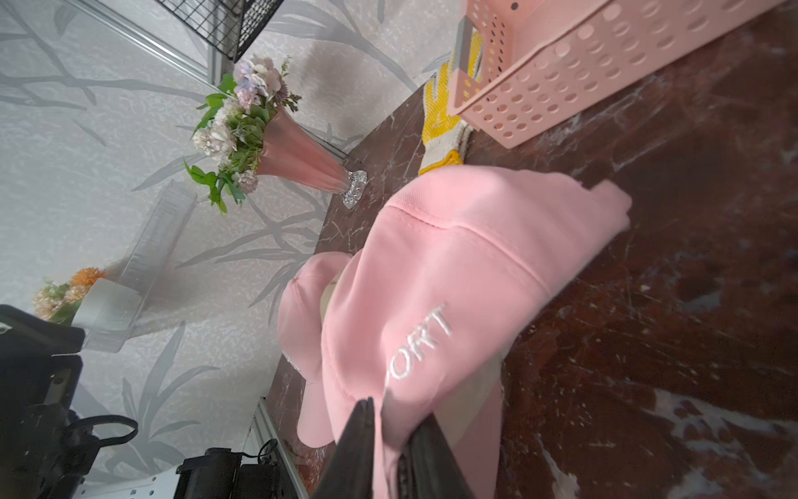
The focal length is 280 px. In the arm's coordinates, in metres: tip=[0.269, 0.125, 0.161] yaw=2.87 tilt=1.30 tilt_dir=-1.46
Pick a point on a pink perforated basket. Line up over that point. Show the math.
Pink perforated basket: pixel (562, 65)
Spot straight below the gripper: (601, 441)
Offset right in the image ≈ 0.089 m, after correcting for the viewing angle (in raw pixels, the point is left of the landing spot)
Offset up in the image ≈ 0.221 m
Image right, in the arm's axes = (cos(yaw), sin(yaw)) = (cos(2.87), sin(2.87)) = (-0.963, 0.268)
Image up, in the arm's axes = (-sin(yaw), cos(yaw)) = (-0.268, -0.963)
Move = offset right × image right + offset up × image up = 0.089 × (-0.963, 0.268) + 0.221 × (-0.268, -0.963) = (-0.145, -0.189) m
Target = tip + move = (0.269, 0.125) + (-0.145, -0.189) = (0.124, -0.064) m
Length of the move = √((-0.145)² + (-0.189)²) = 0.238 m
Lined up before moving (within 0.02 m)? 0.238 ≥ 0.02, so no
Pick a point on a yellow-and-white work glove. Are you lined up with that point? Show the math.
Yellow-and-white work glove: pixel (439, 143)
Spot straight below the gripper: (601, 441)
Offset right in the image ≈ -0.064 m
Offset up in the image ≈ 0.345 m
Image right, in the arm's axes = (cos(yaw), sin(yaw)) = (cos(2.87), sin(2.87)) = (-0.963, 0.268)
Image up, in the arm's axes = (-sin(yaw), cos(yaw)) = (-0.268, -0.963)
Move = offset right × image right + offset up × image up = -0.064 × (-0.963, 0.268) + 0.345 × (-0.268, -0.963) = (-0.031, -0.349) m
Target = tip + move = (0.269, 0.125) + (-0.031, -0.349) = (0.238, -0.224) m
Length of the move = √((-0.031)² + (-0.349)²) = 0.350 m
Lined up (within 0.02 m)? 0.350 ≥ 0.02, so no
